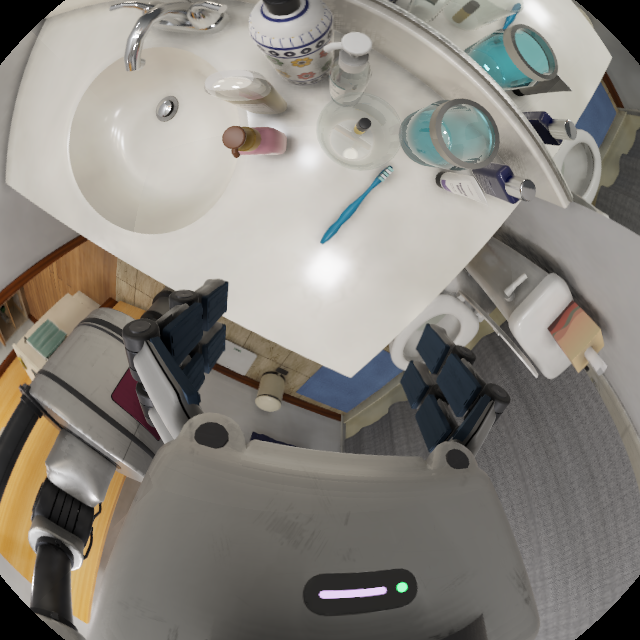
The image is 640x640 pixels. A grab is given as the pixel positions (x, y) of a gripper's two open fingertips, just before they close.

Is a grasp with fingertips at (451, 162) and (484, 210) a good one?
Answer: Yes

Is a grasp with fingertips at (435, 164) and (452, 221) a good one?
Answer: No

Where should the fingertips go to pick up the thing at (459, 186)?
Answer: [[458, 168], [474, 207]]

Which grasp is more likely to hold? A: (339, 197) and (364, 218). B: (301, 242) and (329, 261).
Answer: A

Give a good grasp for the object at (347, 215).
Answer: [[344, 197], [363, 213]]

